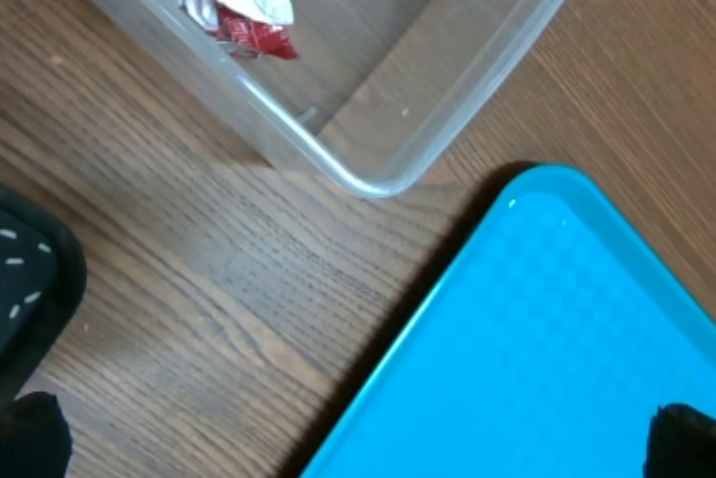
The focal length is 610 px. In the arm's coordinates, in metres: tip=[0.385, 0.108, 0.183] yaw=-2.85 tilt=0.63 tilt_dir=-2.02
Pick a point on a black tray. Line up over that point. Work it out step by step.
Black tray: at (49, 273)
Where the gripper would land: (166, 282)
Offset right in the image ≈ -0.045 m
Offset up in the image ≈ 0.006 m
Image right, in the arm's axes = (cos(yaw), sin(yaw)) = (cos(-2.85), sin(-2.85)) = (-0.958, -0.287)
Image up, in the arm's axes = (-sin(yaw), cos(yaw)) = (0.287, -0.958)
Move = offset right × image right + offset up × image up = -0.045 × (-0.958, -0.287) + 0.006 × (0.287, -0.958) = (0.045, 0.007) m
Target = tip + move = (0.385, 0.108) + (0.045, 0.007) = (0.430, 0.115) m
Length of the move = √(0.045² + 0.007²) = 0.046 m
Lined up before the move (within 0.02 m)? 0.046 ≥ 0.02, so no
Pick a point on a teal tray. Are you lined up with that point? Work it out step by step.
Teal tray: at (480, 454)
Where the gripper would land: (166, 282)
Offset right in the image ≈ 0.170 m
Offset up in the image ≈ -0.103 m
Image right, in the arm's axes = (cos(yaw), sin(yaw)) = (cos(-2.85), sin(-2.85)) = (-0.958, -0.287)
Image up, in the arm's axes = (-sin(yaw), cos(yaw)) = (0.287, -0.958)
Move = offset right × image right + offset up × image up = 0.170 × (-0.958, -0.287) + (-0.103) × (0.287, -0.958) = (-0.192, 0.050) m
Target = tip + move = (0.385, 0.108) + (-0.192, 0.050) = (0.193, 0.158) m
Length of the move = √((-0.192)² + 0.050²) = 0.198 m
Lined up (within 0.02 m)? 0.198 ≥ 0.02, so no
